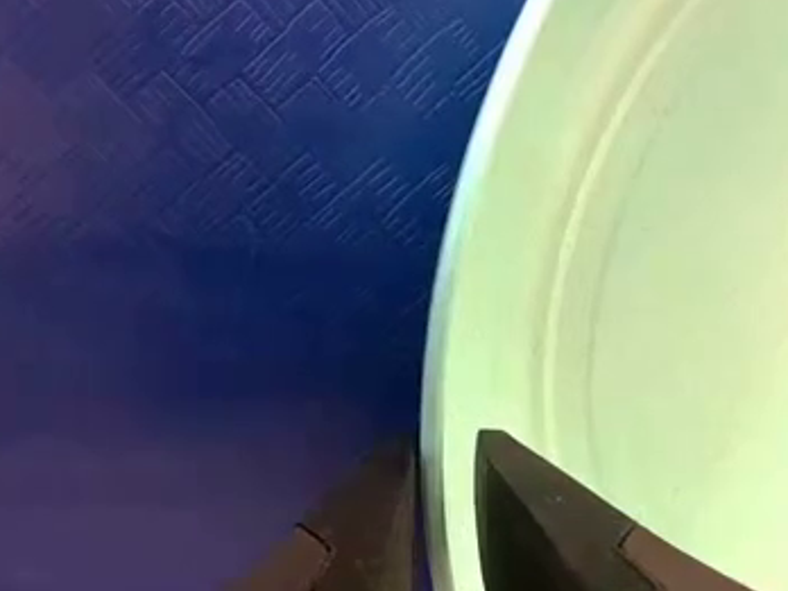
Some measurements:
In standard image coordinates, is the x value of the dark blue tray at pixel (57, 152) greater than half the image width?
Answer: no
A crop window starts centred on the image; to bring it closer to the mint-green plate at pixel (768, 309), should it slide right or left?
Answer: right
